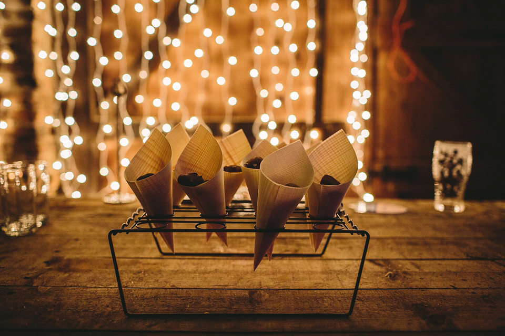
viewer distance to the glass tumbler at (451,174):
82.2 cm
the glass tumbler at (451,174) width:
8.2 cm
size winner the wire cone holder or the glass tumbler at (451,174):
the wire cone holder
estimated 3D distance, the glass tumbler at (451,174) to the wire cone holder at (232,265):
55.8 cm
the wire cone holder depth:
54.9 cm
